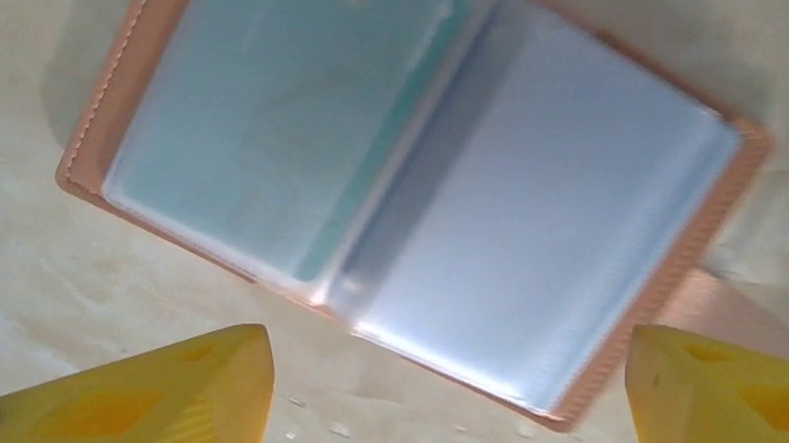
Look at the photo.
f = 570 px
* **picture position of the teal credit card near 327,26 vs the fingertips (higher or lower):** Higher
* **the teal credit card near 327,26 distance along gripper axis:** 6cm
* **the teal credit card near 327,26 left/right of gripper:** Left
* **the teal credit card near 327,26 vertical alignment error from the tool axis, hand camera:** Up 4cm
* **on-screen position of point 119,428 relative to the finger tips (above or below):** Below
